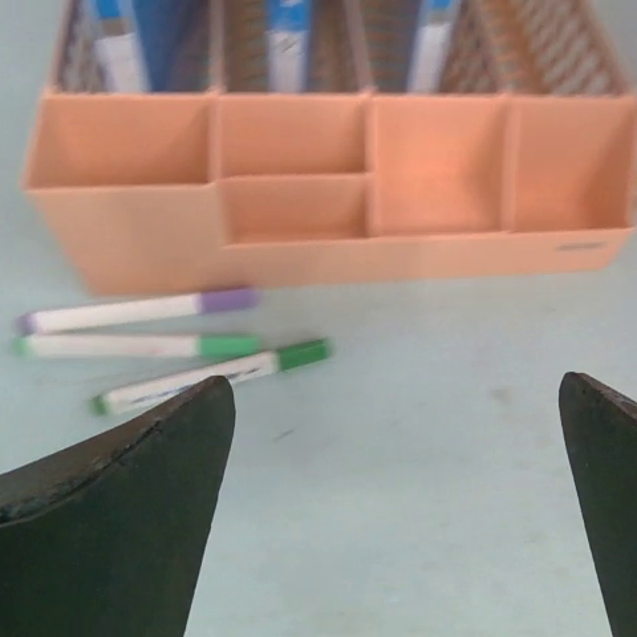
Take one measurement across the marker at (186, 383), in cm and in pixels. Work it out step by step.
True size ≈ 12.4 cm
Opposite edges: (93, 407), (328, 348)
Apparent size = √((328 - 93)² + (407 - 348)²) = 242 px
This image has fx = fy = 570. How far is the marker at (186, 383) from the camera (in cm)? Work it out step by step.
Distance from the camera = focal length · true size / apparent size = 570 · 12.4 / 242 = 29.2 cm
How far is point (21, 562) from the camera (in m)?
0.068
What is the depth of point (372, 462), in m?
0.298
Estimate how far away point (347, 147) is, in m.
0.326
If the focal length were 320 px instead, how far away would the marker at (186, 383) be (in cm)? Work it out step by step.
Distance from the camera = focal length · true size / apparent size = 320 · 12.4 / 242 = 16.4 cm
